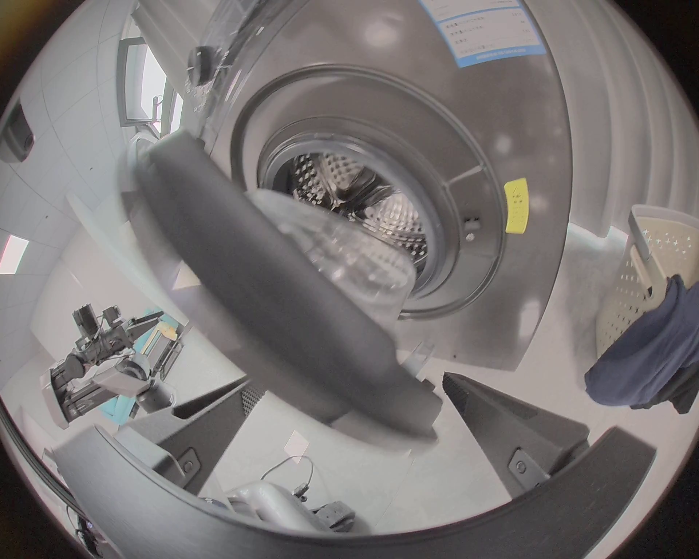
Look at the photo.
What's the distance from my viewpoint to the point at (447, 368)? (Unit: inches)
18.4 in.
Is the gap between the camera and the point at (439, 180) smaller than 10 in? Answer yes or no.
Yes.
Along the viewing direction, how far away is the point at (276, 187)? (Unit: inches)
10.7 in.
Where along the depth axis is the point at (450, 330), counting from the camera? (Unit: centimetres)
32.5 cm.
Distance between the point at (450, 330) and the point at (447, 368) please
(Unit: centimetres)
22.6 cm.
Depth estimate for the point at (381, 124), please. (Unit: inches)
5.1 in.
